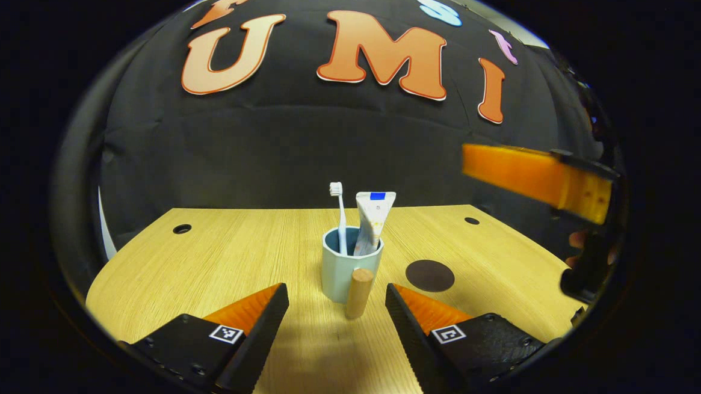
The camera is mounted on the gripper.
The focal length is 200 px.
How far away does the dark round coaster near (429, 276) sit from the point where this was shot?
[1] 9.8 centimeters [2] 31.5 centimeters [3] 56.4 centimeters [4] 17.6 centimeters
2

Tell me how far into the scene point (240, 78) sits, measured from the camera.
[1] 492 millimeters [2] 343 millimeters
2

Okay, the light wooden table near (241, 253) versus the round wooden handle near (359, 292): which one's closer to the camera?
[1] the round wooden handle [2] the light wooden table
1

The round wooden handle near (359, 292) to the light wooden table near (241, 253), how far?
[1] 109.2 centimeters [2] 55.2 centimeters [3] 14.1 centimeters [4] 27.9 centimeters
4

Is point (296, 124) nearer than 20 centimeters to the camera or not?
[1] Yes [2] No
2

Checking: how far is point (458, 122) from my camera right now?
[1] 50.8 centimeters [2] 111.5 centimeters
1

